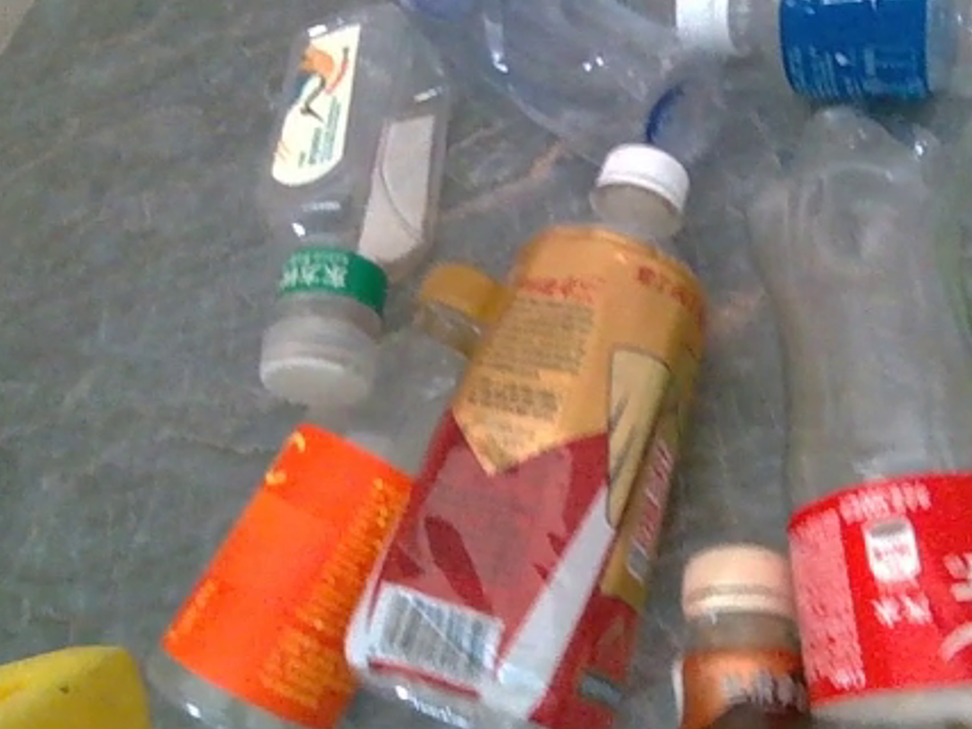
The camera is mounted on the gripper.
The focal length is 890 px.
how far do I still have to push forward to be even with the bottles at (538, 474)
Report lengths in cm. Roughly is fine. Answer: 13 centimetres.
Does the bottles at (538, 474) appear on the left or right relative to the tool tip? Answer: Left.
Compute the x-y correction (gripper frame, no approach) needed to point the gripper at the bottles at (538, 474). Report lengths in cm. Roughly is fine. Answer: Left: 1 centimetre and down: 6 centimetres.
